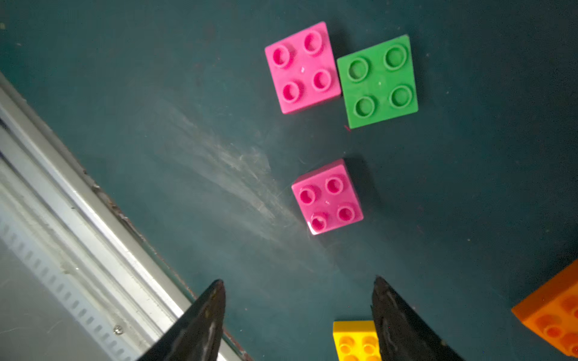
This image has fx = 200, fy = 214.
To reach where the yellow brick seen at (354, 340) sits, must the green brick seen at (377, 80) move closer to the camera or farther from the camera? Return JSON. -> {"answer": "farther"}
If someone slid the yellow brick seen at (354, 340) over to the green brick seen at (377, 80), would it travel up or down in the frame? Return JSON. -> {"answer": "up"}
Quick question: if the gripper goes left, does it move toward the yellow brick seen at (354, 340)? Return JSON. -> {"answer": false}
